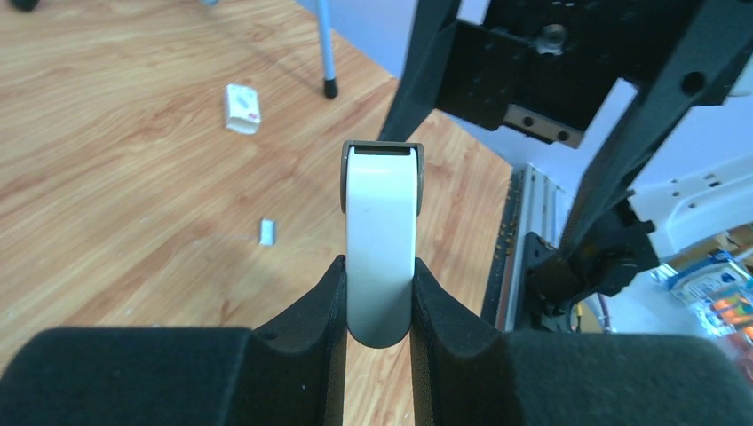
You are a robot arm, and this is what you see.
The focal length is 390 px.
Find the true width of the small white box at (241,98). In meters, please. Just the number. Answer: 0.033
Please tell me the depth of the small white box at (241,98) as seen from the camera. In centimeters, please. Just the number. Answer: 40.2
